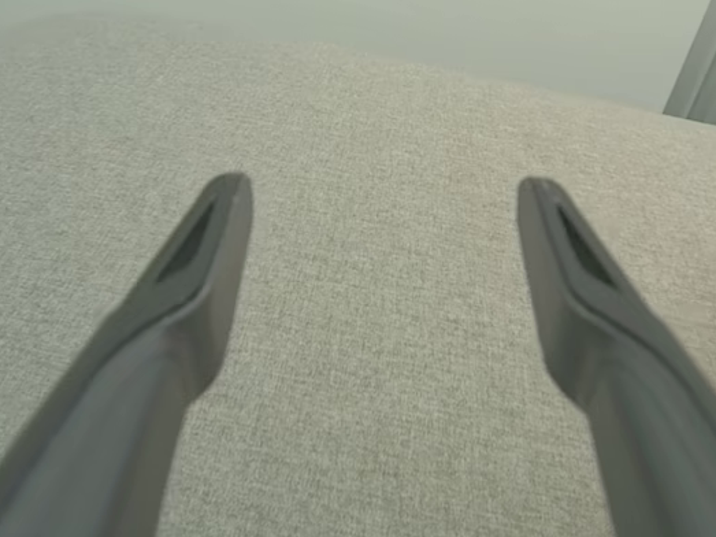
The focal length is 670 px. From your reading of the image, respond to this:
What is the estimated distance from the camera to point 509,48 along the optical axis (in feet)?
2.557

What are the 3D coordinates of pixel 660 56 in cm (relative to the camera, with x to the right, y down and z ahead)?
(36.0, -25.0, 76.3)

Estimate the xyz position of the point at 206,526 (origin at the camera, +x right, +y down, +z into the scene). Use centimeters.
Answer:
(-4.4, 7.5, 20.9)

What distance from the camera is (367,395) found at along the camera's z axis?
0.245m

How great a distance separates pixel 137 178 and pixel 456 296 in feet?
0.518

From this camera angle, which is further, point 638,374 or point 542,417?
point 542,417

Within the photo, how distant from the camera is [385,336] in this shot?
265mm

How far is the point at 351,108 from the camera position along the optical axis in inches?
15.84

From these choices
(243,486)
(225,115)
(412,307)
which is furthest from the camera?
(225,115)

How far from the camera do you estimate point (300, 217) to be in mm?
309

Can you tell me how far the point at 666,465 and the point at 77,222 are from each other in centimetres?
26.9

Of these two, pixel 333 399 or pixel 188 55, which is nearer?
pixel 333 399

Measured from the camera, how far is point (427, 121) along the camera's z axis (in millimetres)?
401

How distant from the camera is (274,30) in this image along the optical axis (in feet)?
2.638

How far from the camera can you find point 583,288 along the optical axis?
80mm

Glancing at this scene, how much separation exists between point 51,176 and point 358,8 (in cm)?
55.6

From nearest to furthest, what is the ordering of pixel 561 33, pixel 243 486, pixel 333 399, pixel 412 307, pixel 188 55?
pixel 243 486 < pixel 333 399 < pixel 412 307 < pixel 188 55 < pixel 561 33

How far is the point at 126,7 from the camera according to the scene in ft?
2.658

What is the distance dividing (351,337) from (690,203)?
0.228 meters

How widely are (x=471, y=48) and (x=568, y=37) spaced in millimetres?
114

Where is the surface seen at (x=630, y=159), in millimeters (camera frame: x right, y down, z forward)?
(169, -67, 408)
